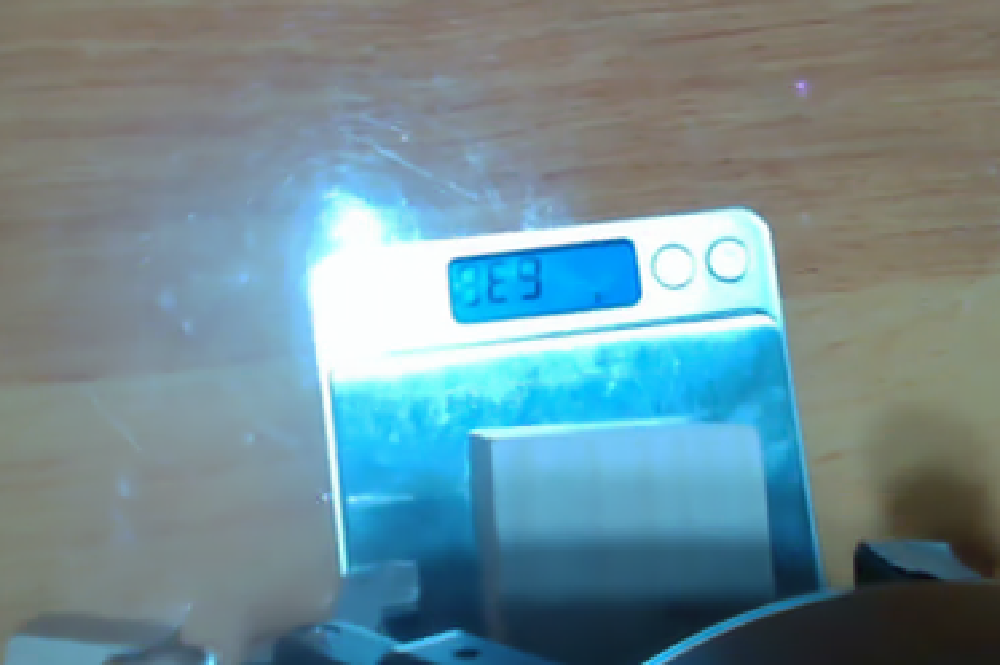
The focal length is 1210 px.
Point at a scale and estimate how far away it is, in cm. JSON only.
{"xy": [567, 433], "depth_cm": 21.6}
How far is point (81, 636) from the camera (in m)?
0.259
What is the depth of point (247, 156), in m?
0.287
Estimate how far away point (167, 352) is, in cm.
28.2
